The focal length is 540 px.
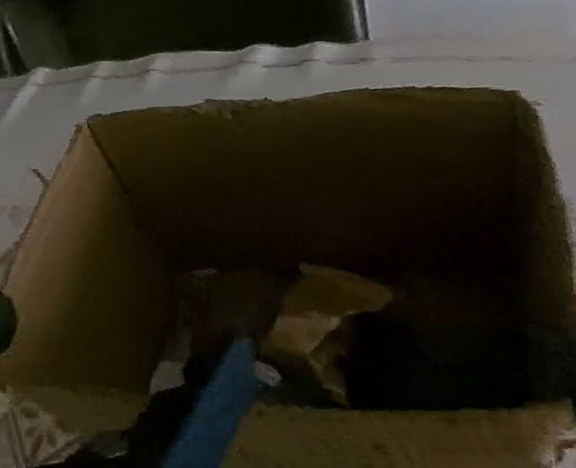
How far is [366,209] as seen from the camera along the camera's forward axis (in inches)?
11.52

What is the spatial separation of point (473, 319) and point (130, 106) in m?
0.433

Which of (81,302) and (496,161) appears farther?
(81,302)

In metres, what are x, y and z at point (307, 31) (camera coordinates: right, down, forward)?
(0.016, -0.227, 0.582)

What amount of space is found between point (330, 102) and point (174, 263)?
0.179m

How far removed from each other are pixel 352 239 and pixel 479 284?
0.085 metres

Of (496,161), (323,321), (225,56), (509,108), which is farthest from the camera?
(225,56)

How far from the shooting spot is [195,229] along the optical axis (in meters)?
0.335

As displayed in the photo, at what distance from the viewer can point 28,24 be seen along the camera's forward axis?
1741 mm

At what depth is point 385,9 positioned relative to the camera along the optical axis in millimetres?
1291

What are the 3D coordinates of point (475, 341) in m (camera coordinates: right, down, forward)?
(0.106, 0.064, 0.296)

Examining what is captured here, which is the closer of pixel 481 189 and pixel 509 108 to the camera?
pixel 509 108

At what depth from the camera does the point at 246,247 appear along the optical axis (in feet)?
1.124

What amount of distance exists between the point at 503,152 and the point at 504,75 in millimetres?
259

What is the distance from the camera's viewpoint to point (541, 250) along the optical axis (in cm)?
20.5

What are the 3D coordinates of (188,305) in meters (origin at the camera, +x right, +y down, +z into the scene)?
(-0.069, 0.049, 0.366)

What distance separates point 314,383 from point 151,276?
12.7 centimetres

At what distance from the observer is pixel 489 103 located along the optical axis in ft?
0.728

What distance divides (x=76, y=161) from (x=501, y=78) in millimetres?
375

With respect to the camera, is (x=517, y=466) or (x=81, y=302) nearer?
(x=517, y=466)

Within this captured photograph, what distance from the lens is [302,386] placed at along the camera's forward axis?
11.76 inches

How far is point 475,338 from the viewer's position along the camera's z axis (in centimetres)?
29.7

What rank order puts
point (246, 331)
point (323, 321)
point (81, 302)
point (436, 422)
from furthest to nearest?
point (246, 331)
point (323, 321)
point (81, 302)
point (436, 422)
